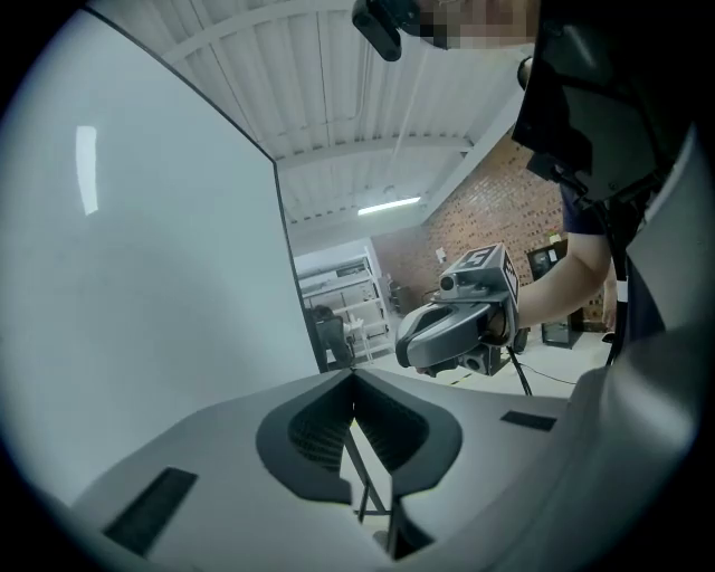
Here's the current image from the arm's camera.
estimated depth of pixel (216, 358): 0.19 metres.
direct distance the brick wall located at (492, 218)–pixel (480, 331): 2.90 metres.
the brick wall located at (492, 218) depth: 2.02 metres.
viewer distance to pixel (311, 134): 1.48 metres.
which farther pixel (291, 275) or pixel (480, 331): Pixel (291, 275).
